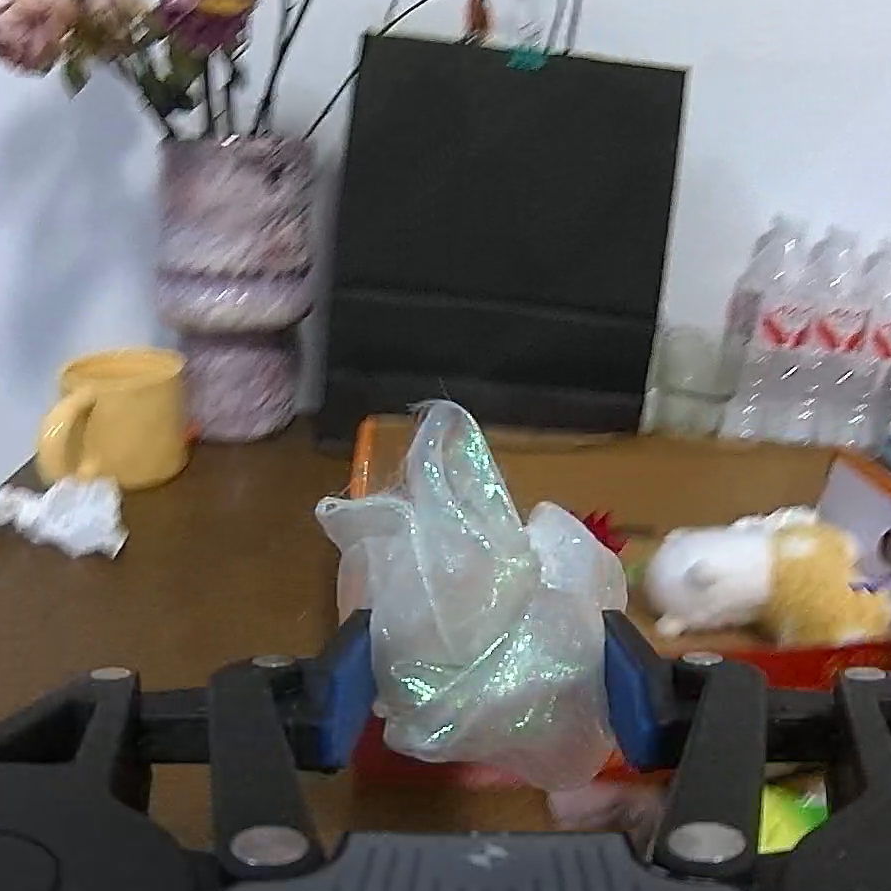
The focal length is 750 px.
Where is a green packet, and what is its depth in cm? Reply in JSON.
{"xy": [790, 815], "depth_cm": 23.8}
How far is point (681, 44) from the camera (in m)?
0.60
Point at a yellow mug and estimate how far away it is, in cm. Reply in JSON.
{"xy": [120, 435], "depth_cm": 46.5}
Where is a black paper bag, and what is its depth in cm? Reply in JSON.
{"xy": [505, 255], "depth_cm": 55.0}
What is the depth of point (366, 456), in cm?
38.7
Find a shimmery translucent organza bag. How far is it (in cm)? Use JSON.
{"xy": [485, 635], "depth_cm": 13.7}
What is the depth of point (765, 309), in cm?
64.0
